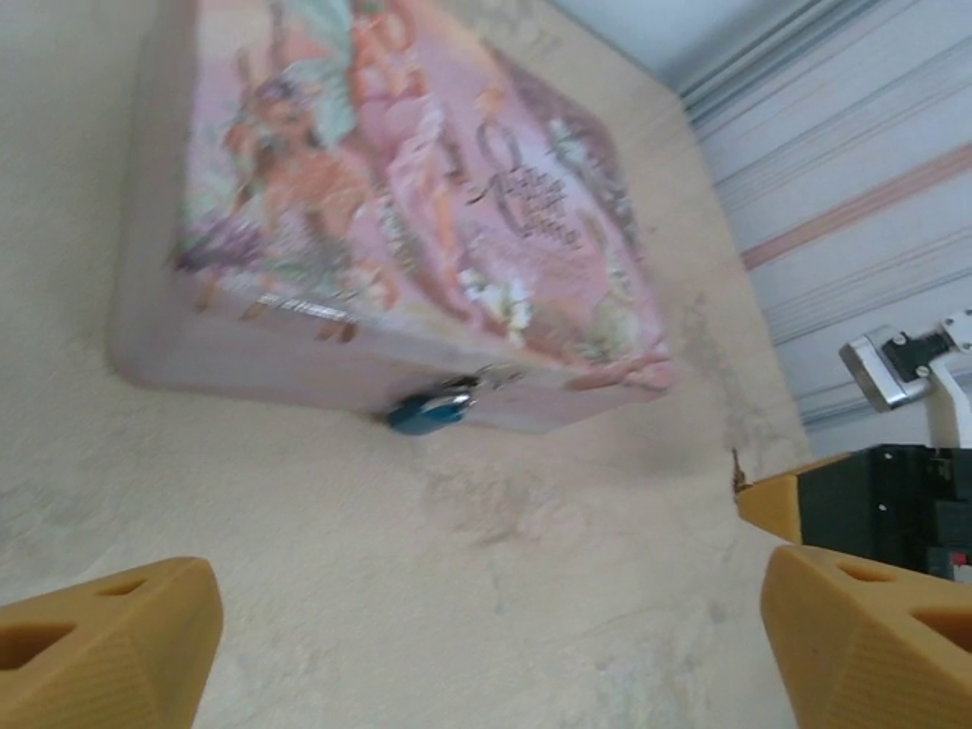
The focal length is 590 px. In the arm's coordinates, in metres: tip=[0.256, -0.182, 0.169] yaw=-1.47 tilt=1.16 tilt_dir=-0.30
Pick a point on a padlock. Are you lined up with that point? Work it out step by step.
Padlock: at (429, 409)
Where the gripper would land if lowered straight down: (164, 645)
Error right in the image ~ 0.068 m
Error up in the image ~ 0.093 m
Image right, in the arm's axes = (cos(yaw), sin(yaw)) = (cos(-1.47), sin(-1.47)) = (0.101, -0.995)
Image up, in the arm's axes = (-sin(yaw), cos(yaw)) = (0.995, 0.101)
Move = error right * image right + error up * image up = 0.068 * (0.101, -0.995) + 0.093 * (0.995, 0.101) = (0.099, -0.058) m
Goal = tip + move = (0.256, -0.182) + (0.099, -0.058) = (0.355, -0.240) m
Length of the move = sqrt(0.099**2 + (-0.058)**2) = 0.115 m
Lined up (within 0.02 m)? 0.115 >= 0.02, so no
